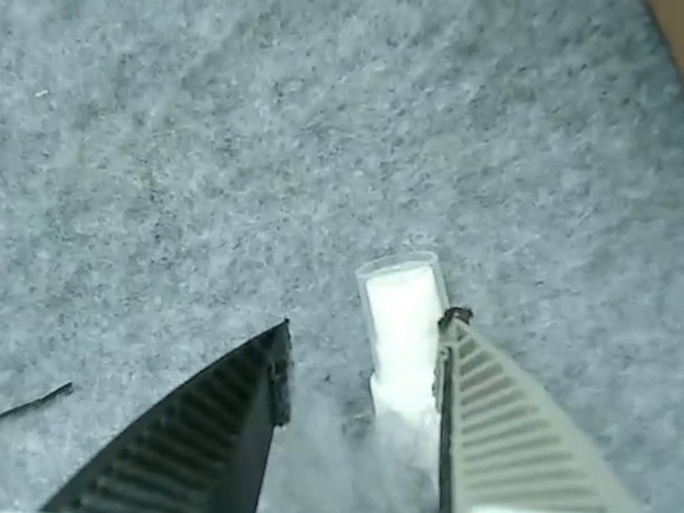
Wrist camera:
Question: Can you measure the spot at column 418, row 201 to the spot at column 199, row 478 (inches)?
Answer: 2.9 in.

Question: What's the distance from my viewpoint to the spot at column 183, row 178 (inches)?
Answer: 5.5 in.

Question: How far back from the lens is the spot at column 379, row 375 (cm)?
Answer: 14.5 cm.

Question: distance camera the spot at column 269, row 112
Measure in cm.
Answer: 13.3 cm.

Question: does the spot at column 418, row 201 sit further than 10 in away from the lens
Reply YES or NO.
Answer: NO.

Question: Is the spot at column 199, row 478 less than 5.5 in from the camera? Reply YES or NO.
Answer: YES.

